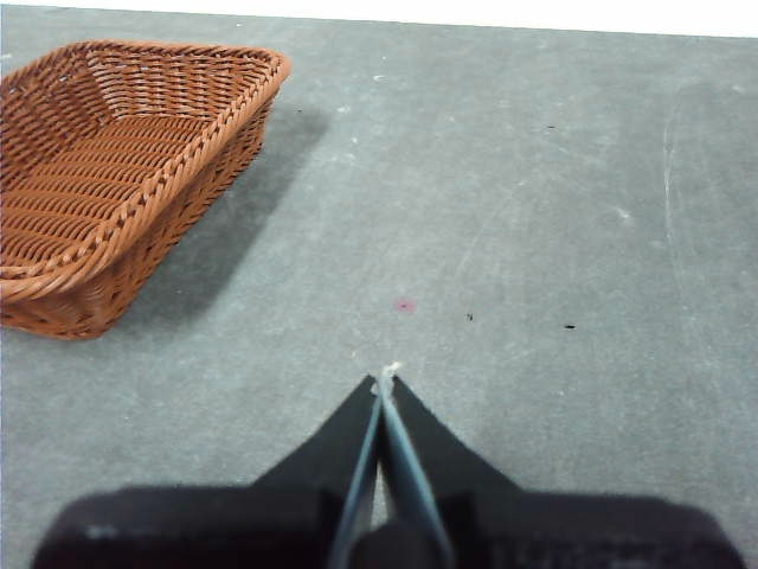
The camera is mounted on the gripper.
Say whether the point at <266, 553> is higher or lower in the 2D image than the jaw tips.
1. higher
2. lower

2. lower

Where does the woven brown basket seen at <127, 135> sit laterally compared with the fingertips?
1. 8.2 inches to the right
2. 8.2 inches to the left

2. 8.2 inches to the left

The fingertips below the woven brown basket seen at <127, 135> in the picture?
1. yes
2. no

1. yes

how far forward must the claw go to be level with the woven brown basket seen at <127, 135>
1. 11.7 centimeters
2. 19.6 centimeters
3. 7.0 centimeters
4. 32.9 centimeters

4. 32.9 centimeters

